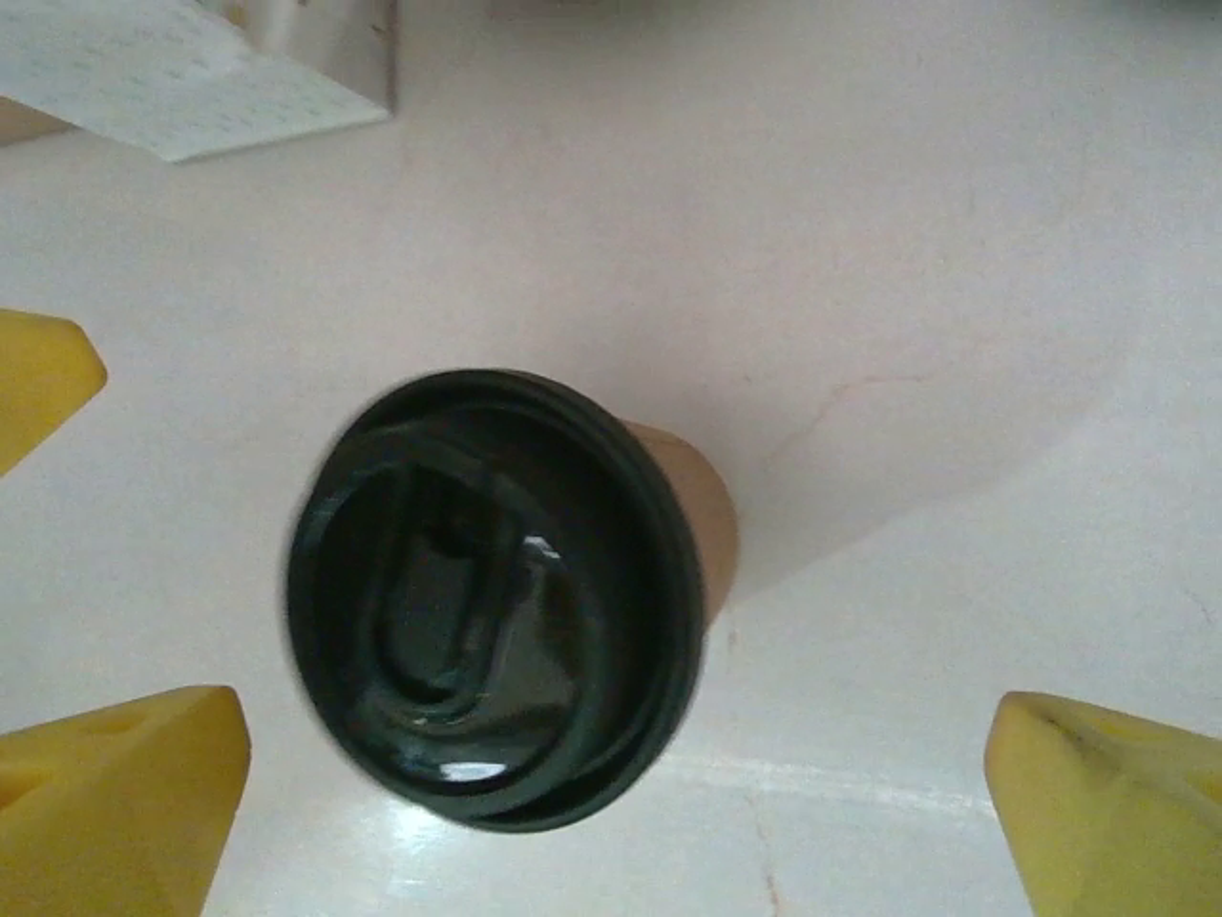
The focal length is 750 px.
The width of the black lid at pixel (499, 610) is 80 mm.
